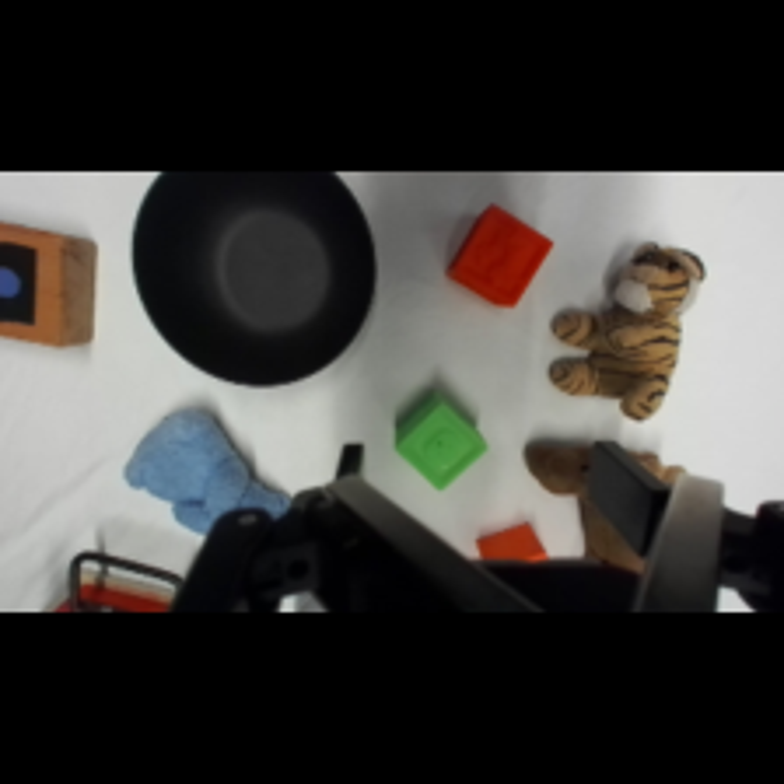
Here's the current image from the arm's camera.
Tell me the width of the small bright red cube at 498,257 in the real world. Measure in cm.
The small bright red cube at 498,257: about 6 cm.
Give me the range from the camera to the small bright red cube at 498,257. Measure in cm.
The depth is 32 cm.
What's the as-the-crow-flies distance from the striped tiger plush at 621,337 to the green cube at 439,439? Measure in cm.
16 cm
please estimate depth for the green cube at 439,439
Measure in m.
It's roughly 0.35 m from the lens.
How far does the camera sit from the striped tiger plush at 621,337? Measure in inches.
It's about 13 in away.
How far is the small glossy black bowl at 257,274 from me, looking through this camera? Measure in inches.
Maybe 14 in.
